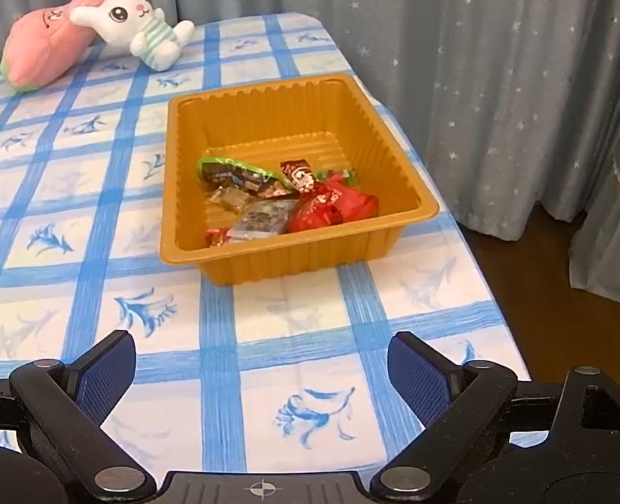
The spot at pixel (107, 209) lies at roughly 491 mm from the camera.
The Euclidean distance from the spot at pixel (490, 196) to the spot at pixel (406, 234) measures 1079 mm.
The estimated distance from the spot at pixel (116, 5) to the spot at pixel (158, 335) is 560 mm.
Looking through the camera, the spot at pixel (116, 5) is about 652 mm away.
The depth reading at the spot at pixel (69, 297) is 403 mm.
